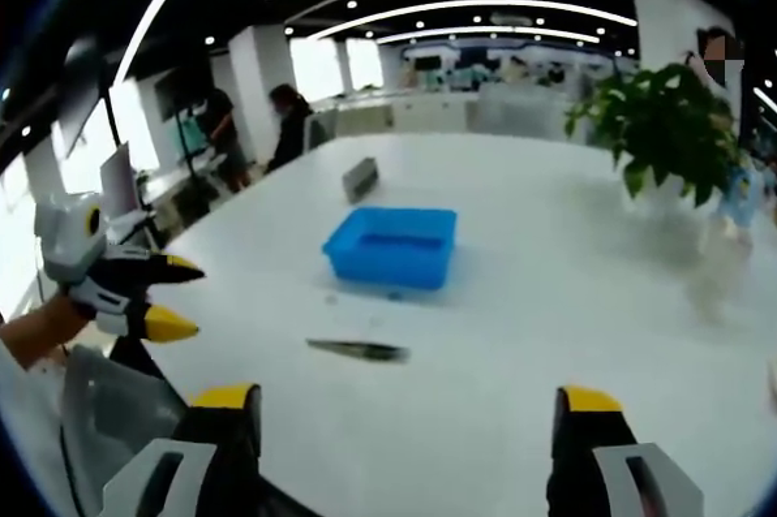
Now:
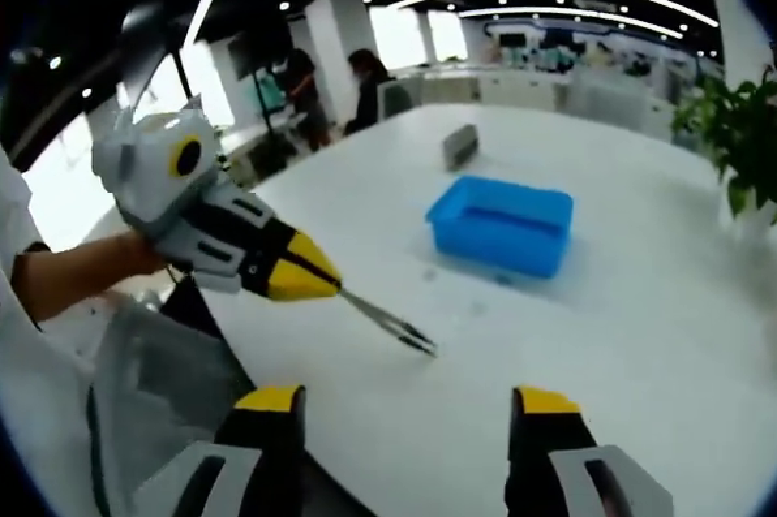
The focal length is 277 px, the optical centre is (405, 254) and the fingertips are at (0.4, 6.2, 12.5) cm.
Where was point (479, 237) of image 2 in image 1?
[372, 261]
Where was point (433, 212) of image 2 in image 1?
[329, 244]
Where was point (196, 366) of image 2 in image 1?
[144, 403]
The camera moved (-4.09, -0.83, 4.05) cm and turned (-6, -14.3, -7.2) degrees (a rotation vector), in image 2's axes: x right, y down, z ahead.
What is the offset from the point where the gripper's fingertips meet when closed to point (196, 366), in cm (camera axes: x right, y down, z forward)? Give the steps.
Match in image 1: (144, 403)
Lens distortion: too large to triangulate
Depth ~ 22.5 cm
Right of the camera ~ -23.3 cm
Down from the camera ~ 12.5 cm
From the fingertips = (right, down, depth) - fingertips = (-23.3, 12.5, 22.5) - (0.4, 6.2, 12.5) = (-23.7, 6.3, 10.0) cm
If I closed now, would that point be between the fingertips? no
